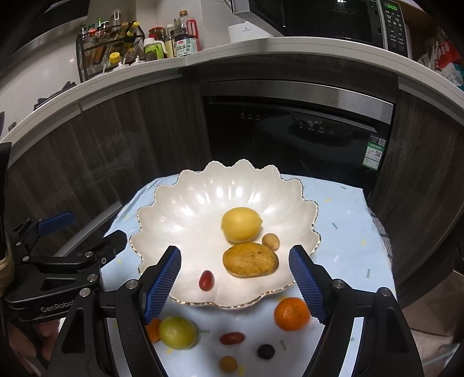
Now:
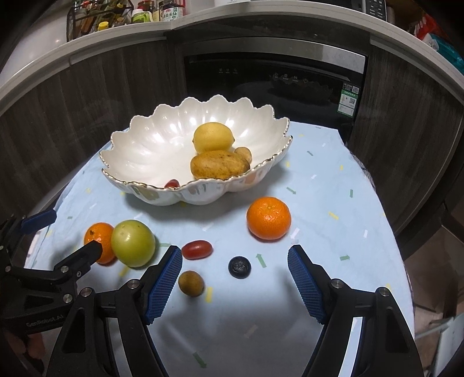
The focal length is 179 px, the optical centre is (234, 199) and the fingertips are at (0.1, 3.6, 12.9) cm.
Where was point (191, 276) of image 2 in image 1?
[227, 360]
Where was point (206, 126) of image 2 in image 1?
[235, 214]
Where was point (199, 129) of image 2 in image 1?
[228, 218]
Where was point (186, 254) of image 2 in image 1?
[222, 341]
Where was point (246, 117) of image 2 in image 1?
[274, 191]
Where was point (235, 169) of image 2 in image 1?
[265, 267]
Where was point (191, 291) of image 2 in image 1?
[227, 370]
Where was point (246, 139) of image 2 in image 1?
[273, 216]
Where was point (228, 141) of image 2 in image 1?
[256, 229]
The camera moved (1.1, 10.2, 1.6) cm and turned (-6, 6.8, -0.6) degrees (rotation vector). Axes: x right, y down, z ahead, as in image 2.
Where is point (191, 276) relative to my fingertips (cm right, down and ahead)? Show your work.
Same point in image 1: (227, 360)
Lens distortion: too large to triangulate
Depth ≈ 13.9 cm
Right of the camera ≈ -3.7 cm
Down from the camera ≈ 6.6 cm
Offset = (right, down, depth) - fingertips = (-3.7, 6.6, 13.9) - (0.1, 3.6, 12.9) = (-3.8, 3.0, 1.0) cm
Would the fingertips close on that exact spot? no
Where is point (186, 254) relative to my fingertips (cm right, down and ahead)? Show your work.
Same point in image 1: (222, 341)
Lens distortion: too large to triangulate
Depth ≈ 16.3 cm
Right of the camera ≈ -4.7 cm
Down from the camera ≈ 5.3 cm
Offset = (right, down, depth) - fingertips = (-4.7, 5.3, 16.3) - (0.1, 3.6, 12.9) = (-4.8, 1.7, 3.4) cm
Would the fingertips close on that exact spot? no
